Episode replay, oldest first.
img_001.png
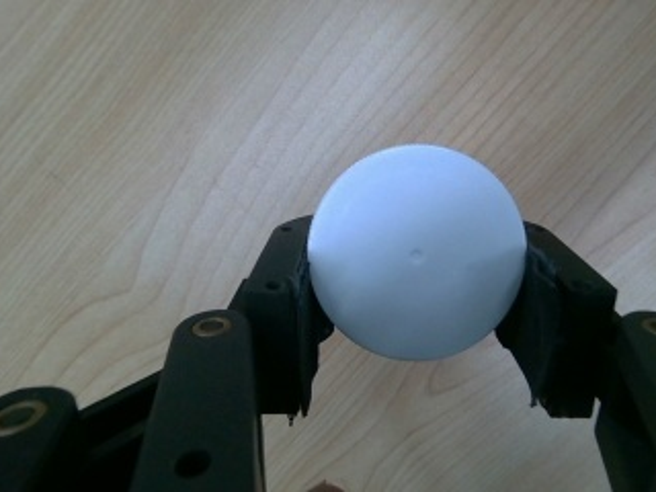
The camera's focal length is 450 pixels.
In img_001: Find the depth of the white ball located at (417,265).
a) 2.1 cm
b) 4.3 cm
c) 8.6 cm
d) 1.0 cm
c
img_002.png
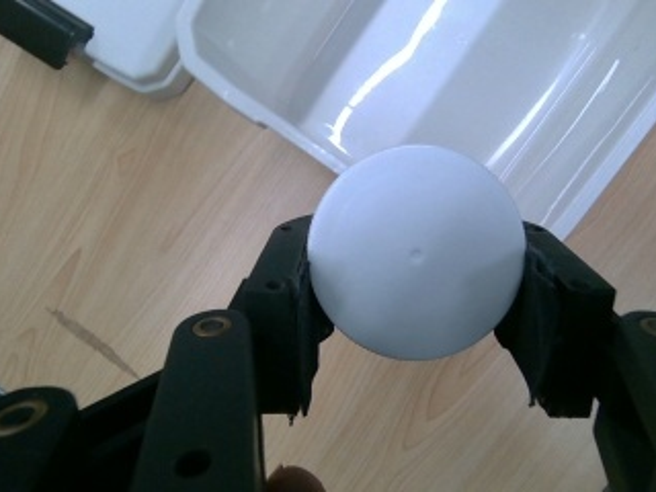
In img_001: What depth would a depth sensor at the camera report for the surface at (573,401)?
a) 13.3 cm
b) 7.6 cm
b
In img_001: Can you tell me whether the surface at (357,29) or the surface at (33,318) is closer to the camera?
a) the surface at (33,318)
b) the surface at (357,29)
b
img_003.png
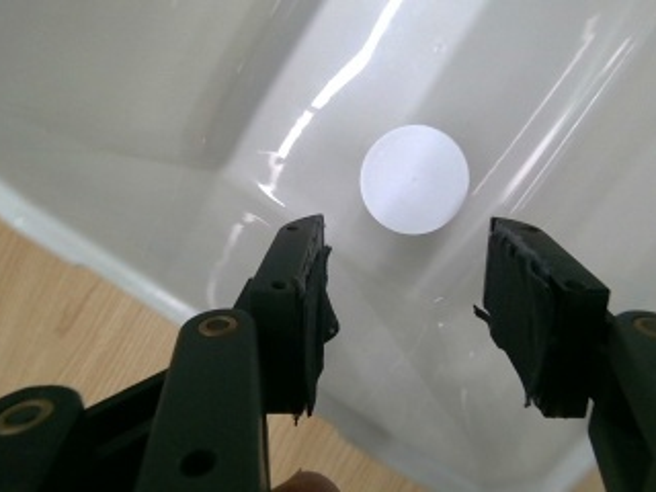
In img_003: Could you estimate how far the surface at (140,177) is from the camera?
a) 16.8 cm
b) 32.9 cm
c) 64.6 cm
a
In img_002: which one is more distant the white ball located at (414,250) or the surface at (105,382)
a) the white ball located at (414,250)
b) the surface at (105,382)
b
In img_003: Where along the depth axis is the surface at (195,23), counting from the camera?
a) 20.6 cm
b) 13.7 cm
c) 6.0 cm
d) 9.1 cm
a
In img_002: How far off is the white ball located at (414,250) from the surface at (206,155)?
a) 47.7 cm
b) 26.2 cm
b
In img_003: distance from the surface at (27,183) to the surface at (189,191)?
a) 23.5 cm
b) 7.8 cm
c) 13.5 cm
b
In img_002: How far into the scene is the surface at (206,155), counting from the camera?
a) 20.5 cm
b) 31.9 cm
b
